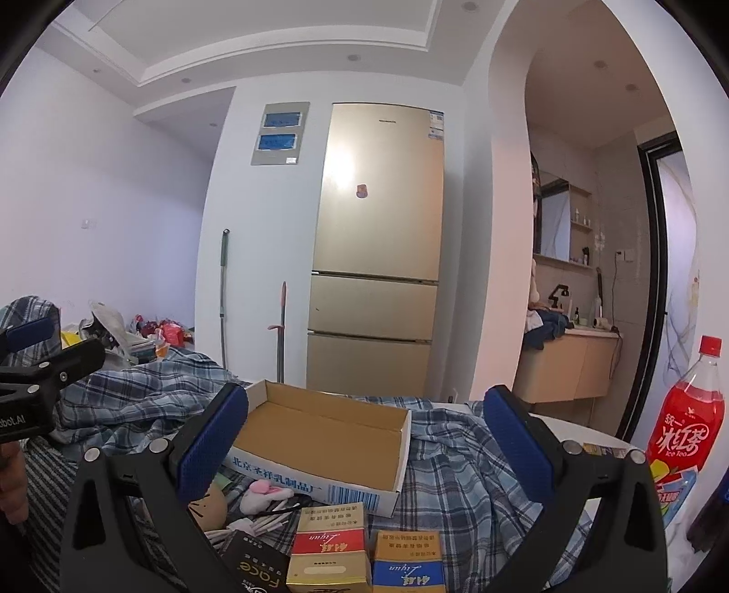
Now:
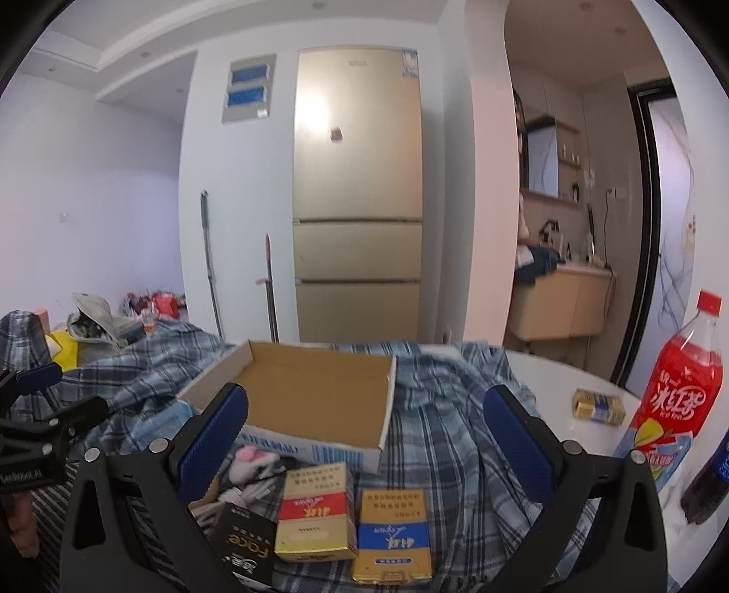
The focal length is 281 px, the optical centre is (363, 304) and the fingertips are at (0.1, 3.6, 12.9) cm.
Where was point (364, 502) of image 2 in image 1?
[379, 542]
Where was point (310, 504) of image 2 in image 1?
[326, 539]
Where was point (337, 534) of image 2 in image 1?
[355, 569]
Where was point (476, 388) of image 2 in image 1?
[489, 441]
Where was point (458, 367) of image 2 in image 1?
[471, 422]
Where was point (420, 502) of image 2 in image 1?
[435, 543]
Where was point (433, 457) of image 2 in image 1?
[445, 504]
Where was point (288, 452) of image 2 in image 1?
[302, 490]
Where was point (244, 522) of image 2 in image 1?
[256, 551]
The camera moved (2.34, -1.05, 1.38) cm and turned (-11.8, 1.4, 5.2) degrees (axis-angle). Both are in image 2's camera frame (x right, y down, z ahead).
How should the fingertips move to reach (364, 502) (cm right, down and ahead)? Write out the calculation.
Same point in image 1: (379, 542)
Lens distortion: too large to triangulate
Depth by eye ≈ 18.9 cm
Right of the camera ≈ 0.1 cm
Down from the camera ≈ 16.3 cm
Offset = (right, down, depth) − fingertips = (0.1, 16.3, 18.9) − (0.1, 3.6, 12.9) = (0.0, 12.7, 6.0) cm
Between the fingers? no
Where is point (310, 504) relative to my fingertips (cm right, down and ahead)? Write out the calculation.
Same point in image 1: (326, 539)
Lens distortion: too large to triangulate
Depth by eye ≈ 17.5 cm
Right of the camera ≈ -4.1 cm
Down from the camera ≈ 15.5 cm
Offset = (right, down, depth) − fingertips = (-4.1, 15.5, 17.5) − (0.1, 3.6, 12.9) = (-4.2, 11.9, 4.6) cm
Between the fingers? no
